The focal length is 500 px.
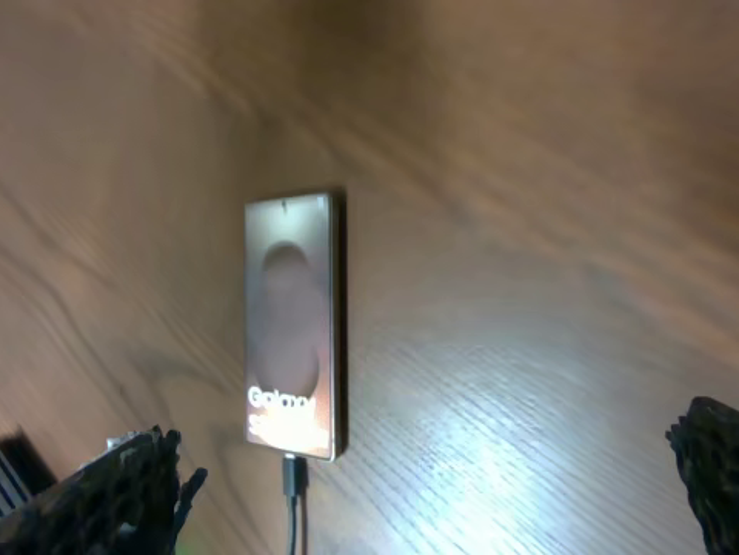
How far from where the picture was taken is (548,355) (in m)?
0.241

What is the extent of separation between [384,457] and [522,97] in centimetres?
21.4

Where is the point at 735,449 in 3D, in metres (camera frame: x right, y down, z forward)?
(0.056, 0.026, 0.071)

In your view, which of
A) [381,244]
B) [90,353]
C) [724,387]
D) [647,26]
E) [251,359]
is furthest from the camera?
[90,353]

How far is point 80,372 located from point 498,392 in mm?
389

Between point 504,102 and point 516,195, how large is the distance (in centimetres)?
5.0

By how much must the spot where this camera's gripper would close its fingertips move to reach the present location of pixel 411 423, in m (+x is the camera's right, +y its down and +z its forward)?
(0.017, 0.048, 0.187)

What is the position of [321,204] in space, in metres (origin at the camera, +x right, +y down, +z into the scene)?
(-0.029, -0.045, 0.308)

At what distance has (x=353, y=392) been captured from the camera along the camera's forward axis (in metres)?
0.304

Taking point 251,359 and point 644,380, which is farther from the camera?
point 251,359

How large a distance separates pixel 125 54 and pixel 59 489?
463 mm

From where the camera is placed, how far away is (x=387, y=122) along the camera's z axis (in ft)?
0.977

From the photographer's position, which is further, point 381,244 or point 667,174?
point 381,244

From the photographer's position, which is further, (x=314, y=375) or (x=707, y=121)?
(x=314, y=375)

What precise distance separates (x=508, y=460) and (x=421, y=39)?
23.8 centimetres

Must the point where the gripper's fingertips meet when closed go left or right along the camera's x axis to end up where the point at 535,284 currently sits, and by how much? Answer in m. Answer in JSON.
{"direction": "right", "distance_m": 0.076}

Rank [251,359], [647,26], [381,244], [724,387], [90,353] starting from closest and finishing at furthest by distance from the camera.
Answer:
[724,387]
[647,26]
[381,244]
[251,359]
[90,353]

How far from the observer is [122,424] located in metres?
0.432

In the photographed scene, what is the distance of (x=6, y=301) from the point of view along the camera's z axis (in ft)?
1.785

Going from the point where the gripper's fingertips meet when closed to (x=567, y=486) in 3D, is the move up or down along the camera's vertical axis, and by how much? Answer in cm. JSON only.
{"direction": "down", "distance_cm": 6.7}

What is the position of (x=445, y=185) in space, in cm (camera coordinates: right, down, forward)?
(4.3, -5.1, 27.5)

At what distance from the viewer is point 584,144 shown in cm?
23.5

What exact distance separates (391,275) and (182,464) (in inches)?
9.11

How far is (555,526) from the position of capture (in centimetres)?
23.7

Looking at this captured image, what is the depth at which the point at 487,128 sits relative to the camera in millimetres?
263

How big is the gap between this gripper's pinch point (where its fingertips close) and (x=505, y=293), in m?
0.175

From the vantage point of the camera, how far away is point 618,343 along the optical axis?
0.225 m
